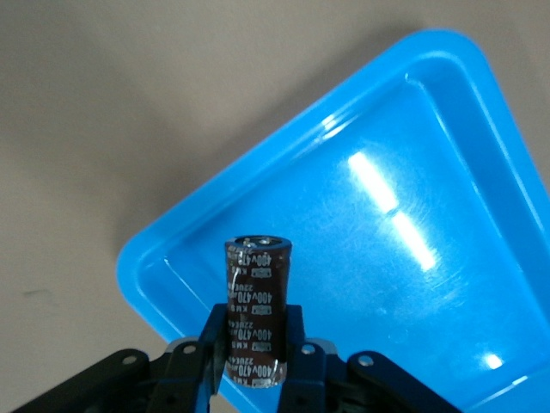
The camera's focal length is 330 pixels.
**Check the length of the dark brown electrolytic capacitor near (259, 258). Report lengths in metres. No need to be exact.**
~0.06 metres

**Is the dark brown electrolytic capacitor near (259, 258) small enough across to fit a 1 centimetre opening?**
no

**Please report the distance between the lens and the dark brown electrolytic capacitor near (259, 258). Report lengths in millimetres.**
~134 millimetres

